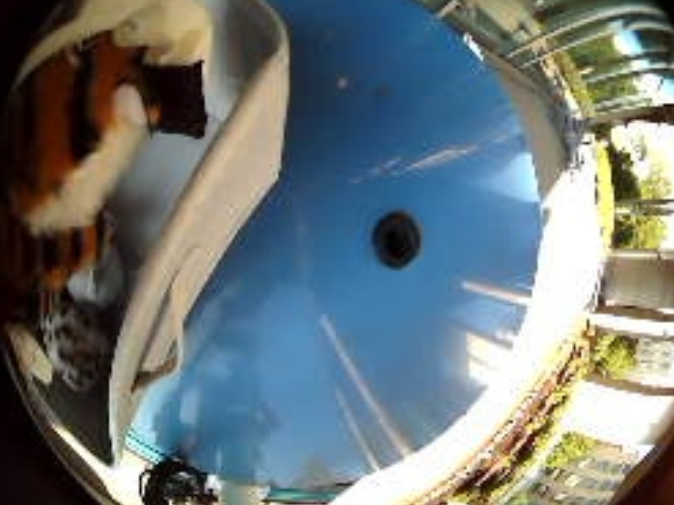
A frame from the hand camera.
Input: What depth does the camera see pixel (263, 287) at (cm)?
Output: approximately 22.0 cm
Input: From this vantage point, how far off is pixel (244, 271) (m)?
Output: approximately 0.212 m
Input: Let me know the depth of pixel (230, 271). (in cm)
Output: approximately 20.7 cm
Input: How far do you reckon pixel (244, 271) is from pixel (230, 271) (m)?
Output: approximately 0.014 m
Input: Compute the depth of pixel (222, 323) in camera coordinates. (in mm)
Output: approximately 209 mm
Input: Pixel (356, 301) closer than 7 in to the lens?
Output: no
